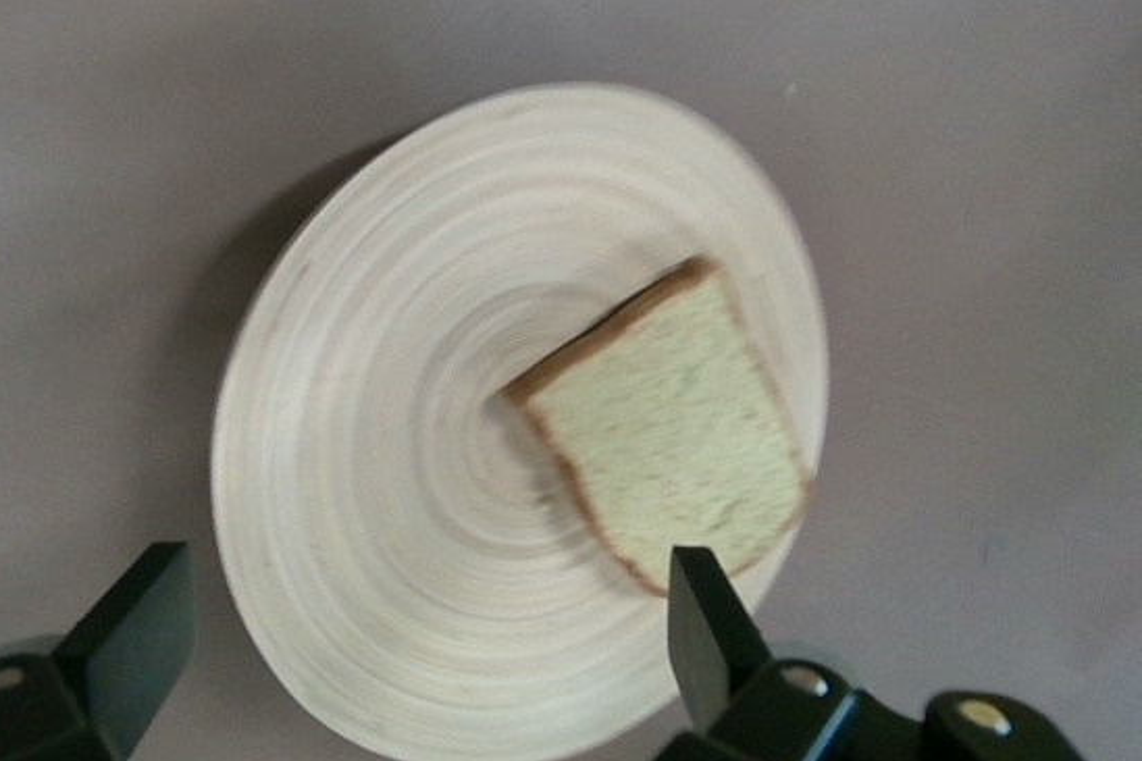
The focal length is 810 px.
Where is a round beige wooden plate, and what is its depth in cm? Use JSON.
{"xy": [427, 593], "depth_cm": 35.7}
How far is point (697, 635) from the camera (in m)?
0.128
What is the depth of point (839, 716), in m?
0.098
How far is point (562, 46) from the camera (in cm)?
37.6
